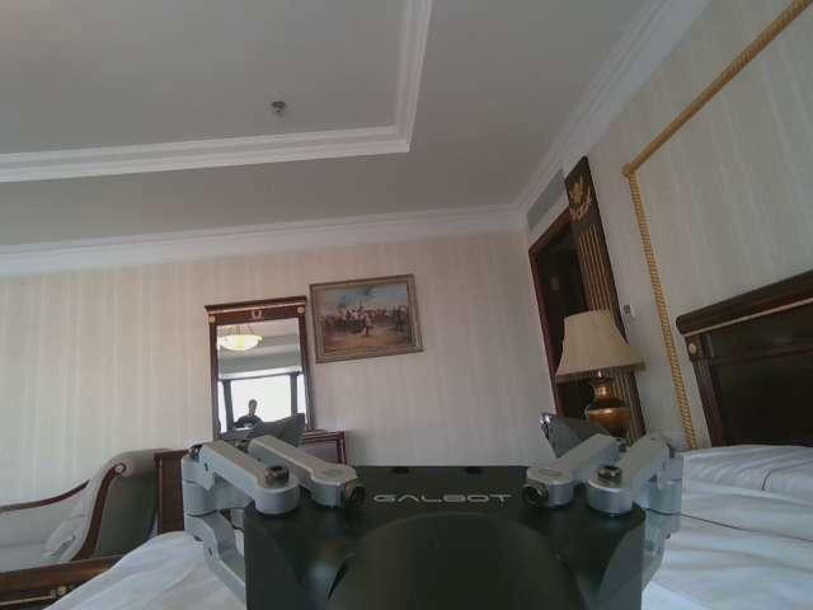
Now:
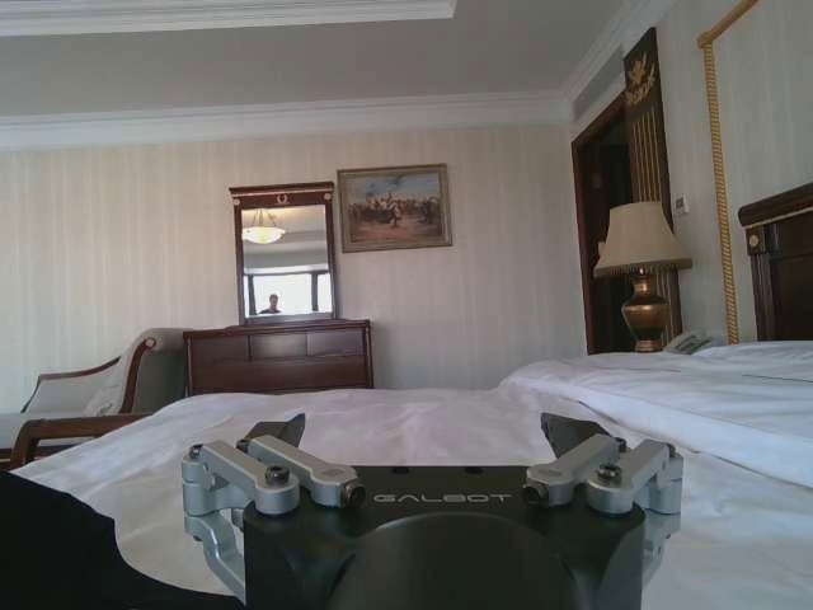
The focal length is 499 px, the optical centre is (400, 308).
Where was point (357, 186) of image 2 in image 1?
[329, 298]
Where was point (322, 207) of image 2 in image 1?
[295, 320]
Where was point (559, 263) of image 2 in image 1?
[527, 363]
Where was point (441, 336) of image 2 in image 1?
[417, 441]
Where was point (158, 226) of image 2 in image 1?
[133, 345]
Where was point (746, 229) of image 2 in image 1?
[684, 337]
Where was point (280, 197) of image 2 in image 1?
[254, 312]
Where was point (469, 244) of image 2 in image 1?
[439, 349]
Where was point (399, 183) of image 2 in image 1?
[369, 294]
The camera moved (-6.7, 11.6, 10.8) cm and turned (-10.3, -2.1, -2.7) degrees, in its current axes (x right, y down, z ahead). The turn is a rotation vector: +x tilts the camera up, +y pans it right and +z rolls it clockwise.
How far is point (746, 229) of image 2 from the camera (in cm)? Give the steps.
Same point in image 1: (684, 337)
Lens distortion: small
Corrected for the turn = (684, 337) rotated by (10.3, 2.1, 2.7) degrees = (710, 261)
Parallax in x = 710 − 746 = -36 px
Pixels from centre = 710 − 400 = 310 px
Depth = (focal length × move right − pixels from centre × move ahead) ÷ parallax = (499 × (-6.7) − 310 × 10.8) ÷ (-36) = (-3343.3 − 3348) ÷ (-36) = -6691.3 ÷ (-36) = 185.9 cm
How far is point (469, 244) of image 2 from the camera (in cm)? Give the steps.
Same point in image 1: (439, 349)
Lens distortion: small
Corrected for the turn = (439, 349) rotated by (10.3, 2.1, 2.7) degrees = (458, 261)
Parallax in y = 261 − 244 = 17 px
Pixels from centre = 261 − 308 = -47 px
Depth = (focal length × move down − pixels from centre × move ahead) ÷ parallax = (499 × 11.6 − (-47) × 10.8) ÷ 17 = (5788.4 − (-507.6)) ÷ 17 = 6296 ÷ 17 = 370.4 cm
